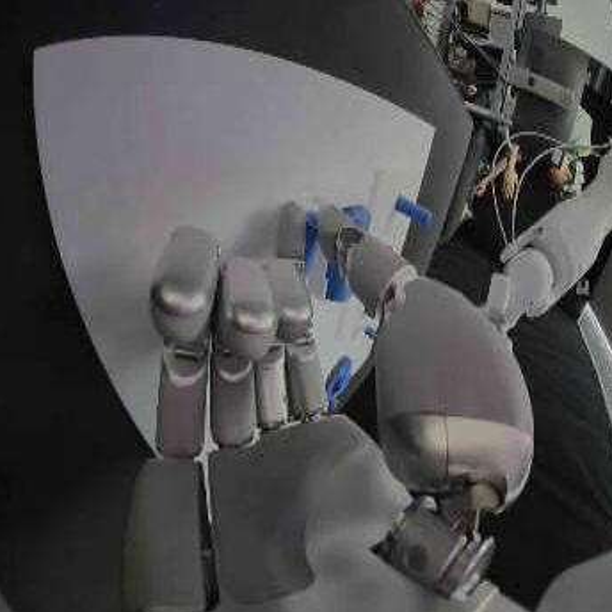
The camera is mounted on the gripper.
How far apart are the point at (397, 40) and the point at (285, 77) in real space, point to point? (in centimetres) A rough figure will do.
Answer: 13
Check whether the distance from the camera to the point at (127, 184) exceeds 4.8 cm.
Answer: yes
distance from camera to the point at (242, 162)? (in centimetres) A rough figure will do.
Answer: 11
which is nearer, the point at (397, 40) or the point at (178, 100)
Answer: point at (178, 100)
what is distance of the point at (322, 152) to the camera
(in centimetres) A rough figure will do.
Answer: 15
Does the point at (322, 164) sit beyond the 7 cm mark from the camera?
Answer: yes
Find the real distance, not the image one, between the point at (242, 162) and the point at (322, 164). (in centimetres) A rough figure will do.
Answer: 6
